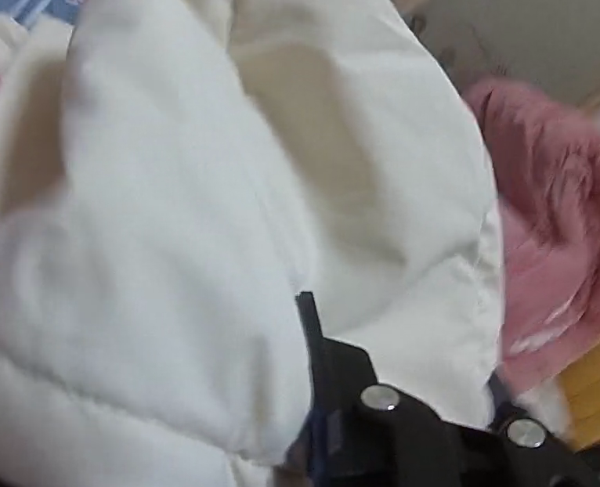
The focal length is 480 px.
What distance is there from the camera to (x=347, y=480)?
2.77 inches

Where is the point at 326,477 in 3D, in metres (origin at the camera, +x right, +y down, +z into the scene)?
(0.005, 0.037, 0.070)

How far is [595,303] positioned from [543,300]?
16.4 centimetres

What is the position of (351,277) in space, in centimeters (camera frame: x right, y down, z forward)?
(1.3, 0.9, 12.4)

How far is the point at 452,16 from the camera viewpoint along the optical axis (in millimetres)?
1058

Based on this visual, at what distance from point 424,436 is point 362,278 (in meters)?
0.057

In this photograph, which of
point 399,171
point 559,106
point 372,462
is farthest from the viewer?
point 559,106

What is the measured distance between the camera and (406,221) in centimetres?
12.1

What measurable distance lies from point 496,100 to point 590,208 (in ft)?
1.043

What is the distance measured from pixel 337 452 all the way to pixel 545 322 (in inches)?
40.31

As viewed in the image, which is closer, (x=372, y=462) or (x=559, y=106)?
(x=372, y=462)

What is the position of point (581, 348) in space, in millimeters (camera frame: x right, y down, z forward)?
(640, 253, 945)

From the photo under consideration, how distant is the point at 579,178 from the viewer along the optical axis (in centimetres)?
87.1

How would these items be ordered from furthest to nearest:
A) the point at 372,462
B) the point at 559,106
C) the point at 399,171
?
the point at 559,106, the point at 399,171, the point at 372,462

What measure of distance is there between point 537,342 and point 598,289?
0.607 ft

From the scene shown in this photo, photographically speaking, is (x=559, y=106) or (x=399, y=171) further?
(x=559, y=106)

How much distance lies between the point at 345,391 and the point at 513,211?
3.095 ft

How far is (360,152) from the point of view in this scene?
12.0 centimetres

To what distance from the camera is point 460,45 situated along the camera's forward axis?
3.713 feet

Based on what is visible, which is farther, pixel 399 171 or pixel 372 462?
pixel 399 171

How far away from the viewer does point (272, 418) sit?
78 mm

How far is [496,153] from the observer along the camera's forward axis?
889 millimetres

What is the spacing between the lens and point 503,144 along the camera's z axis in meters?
0.874
